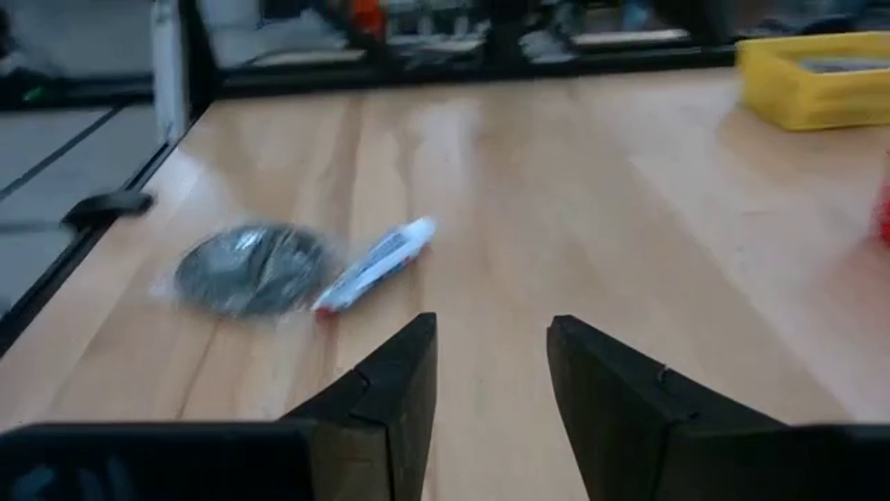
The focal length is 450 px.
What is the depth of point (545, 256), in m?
0.29
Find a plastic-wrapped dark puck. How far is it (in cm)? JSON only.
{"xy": [252, 270], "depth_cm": 27.3}
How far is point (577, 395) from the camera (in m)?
0.09
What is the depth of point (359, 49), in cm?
51.9
